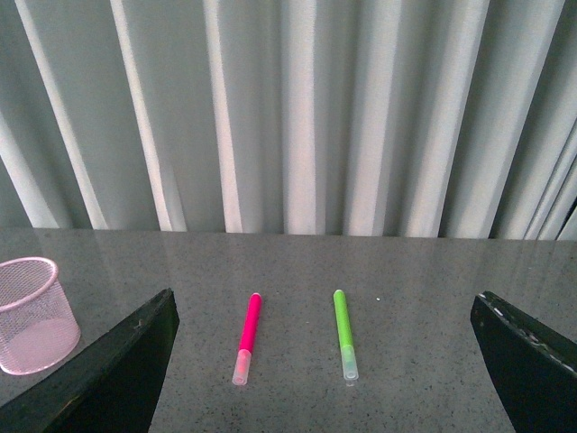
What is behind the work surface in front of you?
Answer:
A pale grey-white curtain with vertical folds hangs behind it.
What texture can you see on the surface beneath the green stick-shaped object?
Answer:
It has a fine, speckled texture.
Which is the closer of the two, the cup at <33, 314> or point <487, 244>? Reply in plain English.
Answer:
Should be the cup at <33, 314>.
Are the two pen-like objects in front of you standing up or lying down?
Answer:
They are both lying down flat.
How distant is point <487, 244> from point <386, 354>? Reply in plain English.
Answer:
That's roughly 13.1 inches.
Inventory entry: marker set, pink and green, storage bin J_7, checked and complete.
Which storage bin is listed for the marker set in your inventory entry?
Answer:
Bin J_7
What's the range from the camera to point <364, 29>? Reply in plain English.
Answer:
Depth: 19.8 inches.
How much is the distance from the magenta pen at <248, 336> to the cup at <33, 314>? Reply in plain English.
Answer:
approx 8.9 inches
